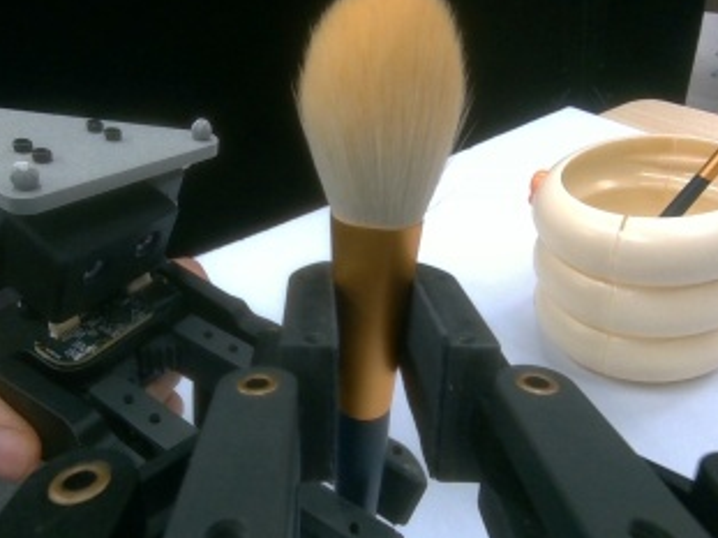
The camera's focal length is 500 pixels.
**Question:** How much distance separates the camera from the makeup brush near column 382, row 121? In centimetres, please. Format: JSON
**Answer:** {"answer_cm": 7.5}

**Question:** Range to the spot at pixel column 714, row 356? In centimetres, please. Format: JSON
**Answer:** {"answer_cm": 25.3}

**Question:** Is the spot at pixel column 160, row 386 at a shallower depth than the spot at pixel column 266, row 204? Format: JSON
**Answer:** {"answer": true}

